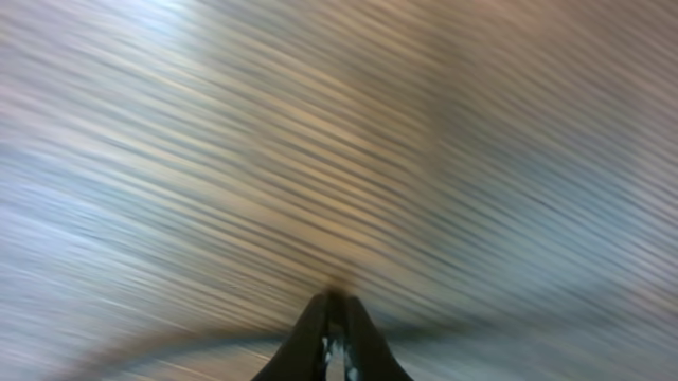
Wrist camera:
Q1. Distance from the surface at (551, 253) to the surface at (488, 181)? No need to be exact.
A1. I get 0.03 m.

Q2. What's the depth of the surface at (67, 294) in this frame? No need to be exact.
A2. It's 0.10 m away.

Q3. How far off is the surface at (474, 116) from whoever took this picture? No need to be exact.
A3. The surface at (474, 116) sits about 0.08 m away.

Q4. Find the depth of the surface at (488, 181). No need to be exact.
A4. About 0.09 m.

